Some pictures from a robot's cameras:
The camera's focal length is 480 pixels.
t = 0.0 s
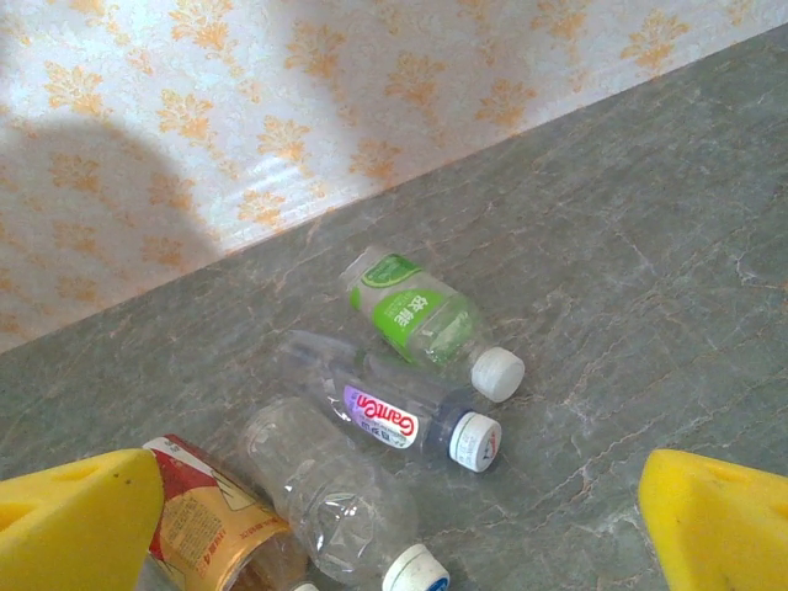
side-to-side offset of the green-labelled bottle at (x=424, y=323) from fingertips right by 17 millimetres
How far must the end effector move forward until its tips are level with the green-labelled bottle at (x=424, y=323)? 214 millimetres
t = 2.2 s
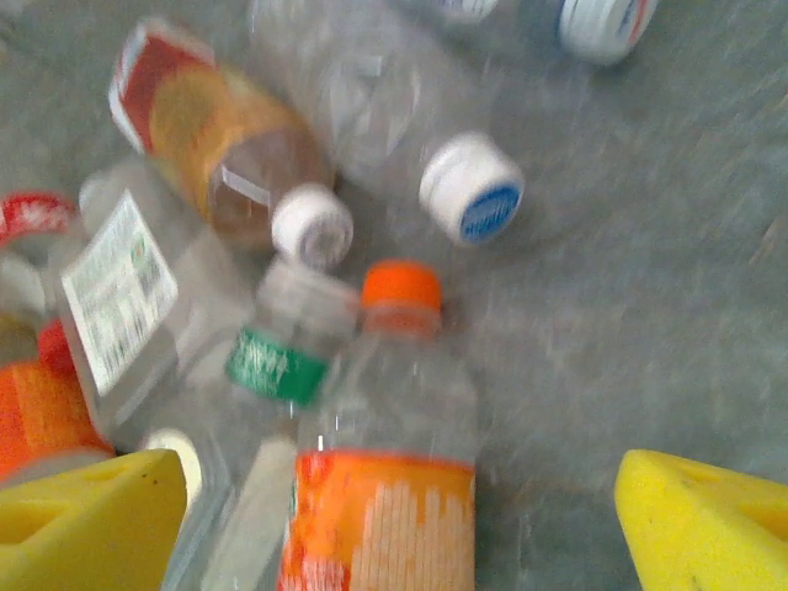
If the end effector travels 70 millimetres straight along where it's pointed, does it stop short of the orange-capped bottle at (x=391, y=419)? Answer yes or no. no
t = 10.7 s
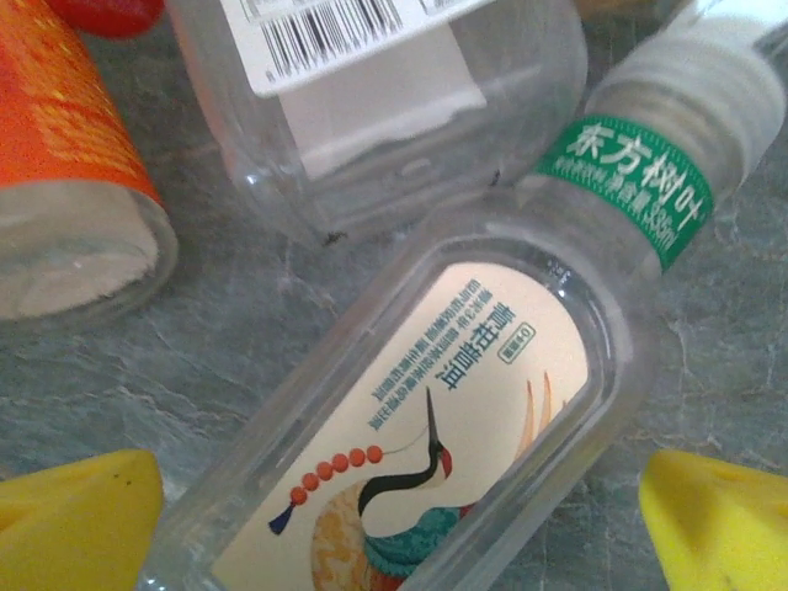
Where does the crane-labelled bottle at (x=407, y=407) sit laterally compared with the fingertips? right by 1 millimetre
